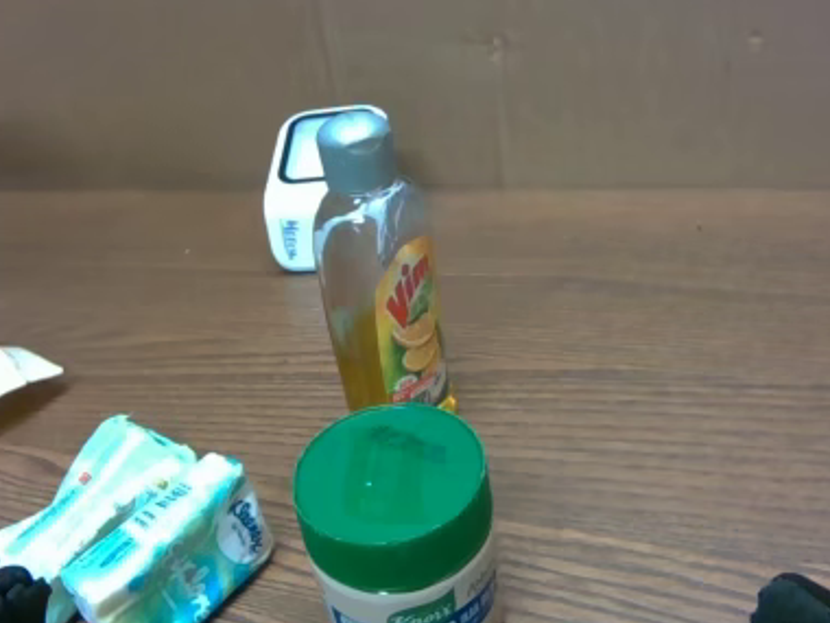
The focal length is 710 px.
<question>remaining TCP advance to the jar? Answer in millimetres. No need to be exact. Don't use digits.</question>
<answer>One hundred fifteen millimetres</answer>
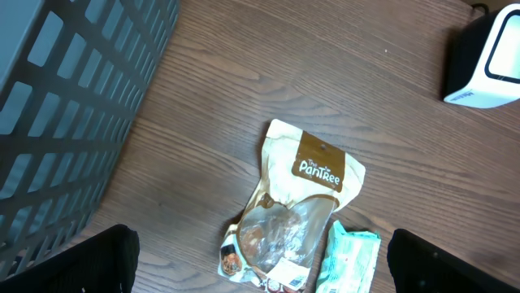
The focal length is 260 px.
<question>remaining TCP advance to the PaniTree treat pouch @ (311, 180)? Answer in millimetres. No need to be exact. Don't use digits.</question>
<answer>Two hundred nine millimetres</answer>
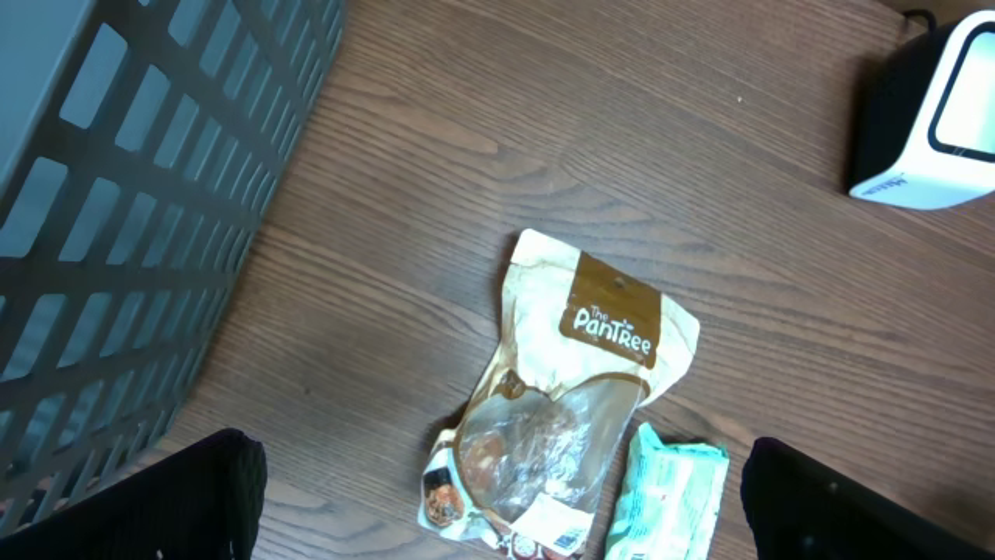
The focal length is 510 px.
<question>remaining TCP advance to the grey slatted basket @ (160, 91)? Answer in millimetres. No need to be exact. Don't use digits.</question>
<answer>One hundred four millimetres</answer>
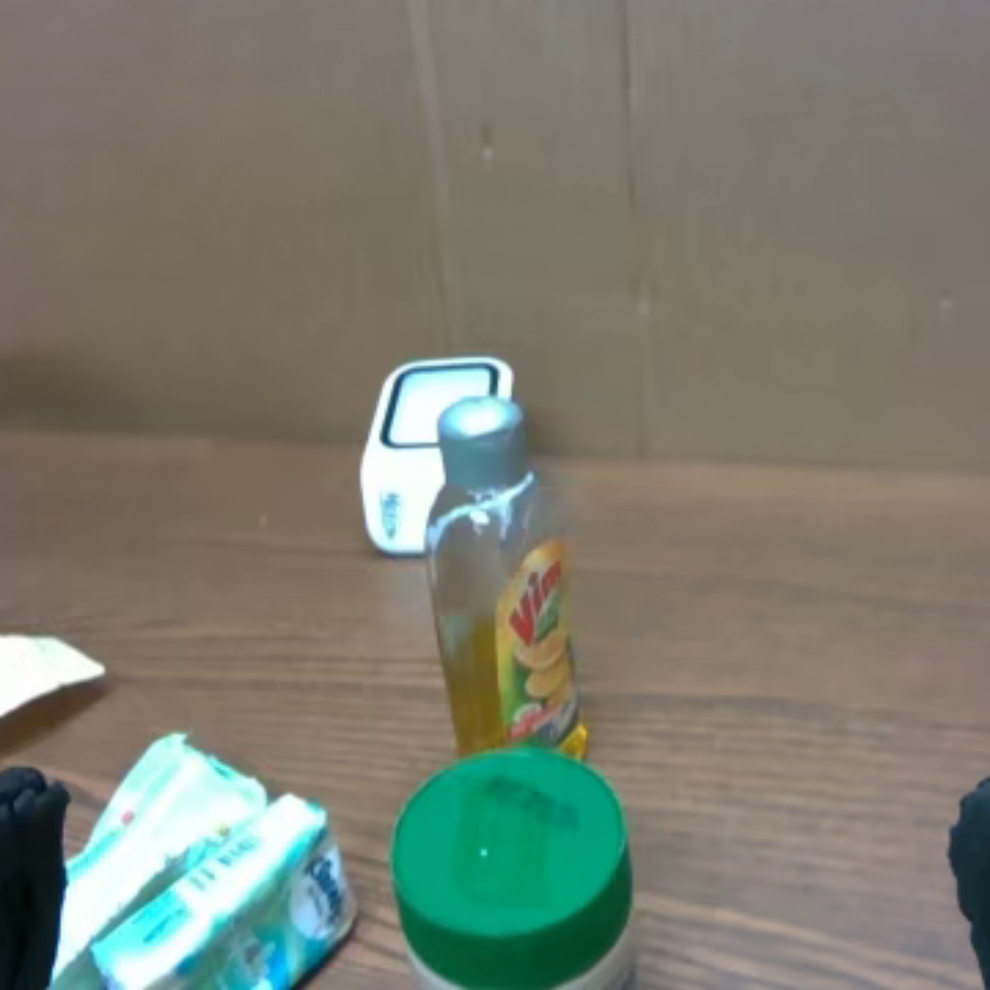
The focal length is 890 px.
<question>remaining TCP advance to the green-lidded jar? Answer in millimetres. No need to be exact. Don't use digits.</question>
<answer>One hundred four millimetres</answer>
